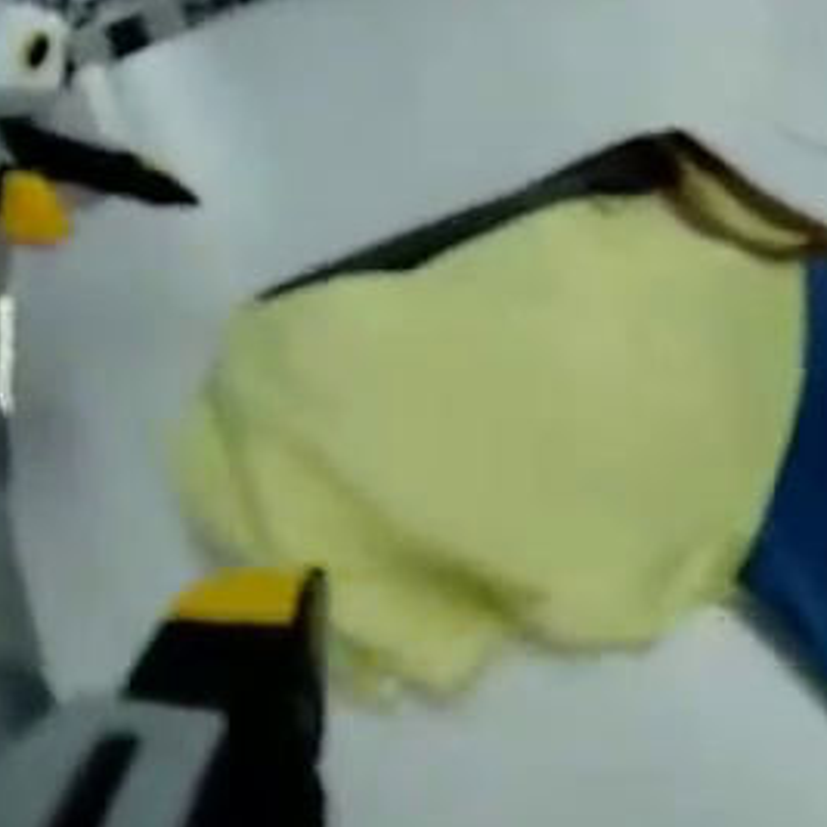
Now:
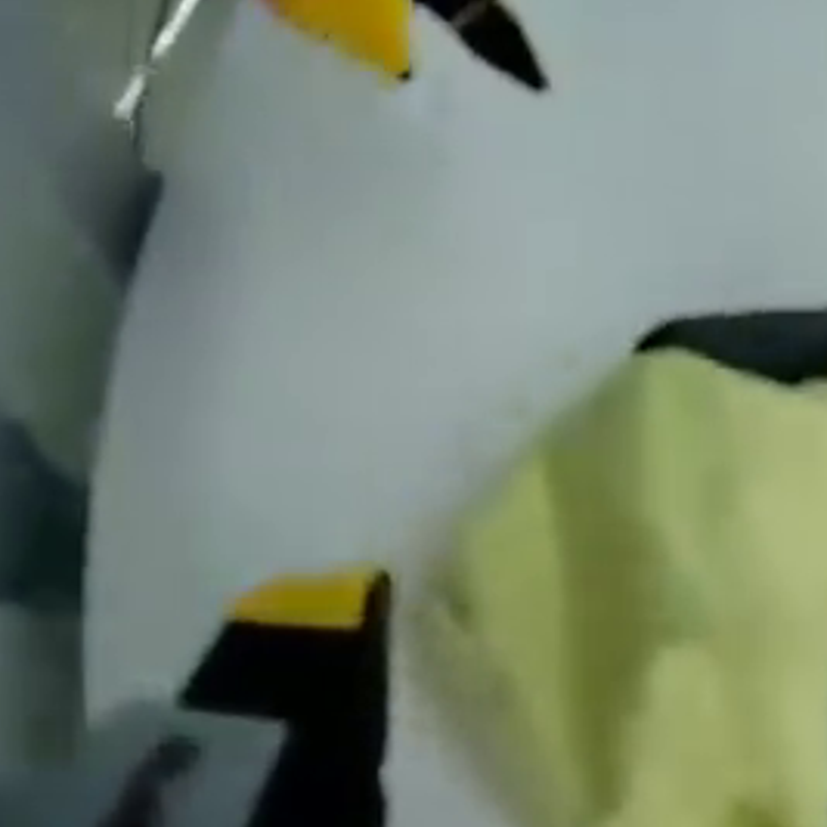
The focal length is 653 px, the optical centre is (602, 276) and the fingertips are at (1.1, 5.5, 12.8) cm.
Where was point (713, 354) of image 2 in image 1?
[333, 276]
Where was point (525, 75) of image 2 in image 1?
[187, 200]
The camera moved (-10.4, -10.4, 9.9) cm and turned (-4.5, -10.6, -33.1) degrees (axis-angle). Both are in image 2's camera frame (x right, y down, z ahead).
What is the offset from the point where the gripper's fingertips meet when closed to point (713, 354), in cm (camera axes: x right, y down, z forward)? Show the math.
In image 1: (333, 276)
Lens distortion: too large to triangulate
Depth ≈ 21.6 cm
Right of the camera = (x - centre x) * depth / focal length = (713 - 602) * 21.6 / 653 = 3.7 cm
Down from the camera = (y - centre y) * depth / focal length = (354 - 276) * 21.6 / 653 = 2.6 cm
From the fingertips = (right, down, depth) - fingertips = (3.7, 2.6, 21.6) - (1.1, 5.5, 12.8) = (2.6, -2.9, 8.8) cm
Between the fingers? no
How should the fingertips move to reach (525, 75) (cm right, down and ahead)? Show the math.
In image 1: (187, 200)
Lens distortion: too large to triangulate
Depth ≈ 28.3 cm
Right of the camera ≈ -3.5 cm
Down from the camera ≈ -9.1 cm
From the fingertips = (right, down, depth) - fingertips = (-3.5, -9.1, 28.3) - (1.1, 5.5, 12.8) = (-4.6, -14.6, 15.5) cm
Between the fingers? no
